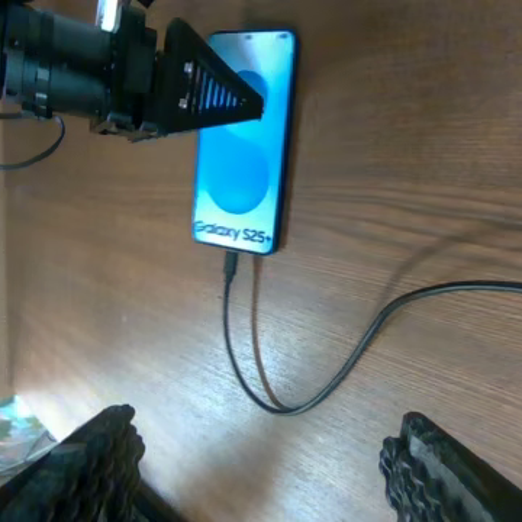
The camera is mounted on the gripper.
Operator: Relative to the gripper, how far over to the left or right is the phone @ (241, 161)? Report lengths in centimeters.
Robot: Left 2.2cm
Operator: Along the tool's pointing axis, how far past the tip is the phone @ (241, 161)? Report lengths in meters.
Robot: 0.284m
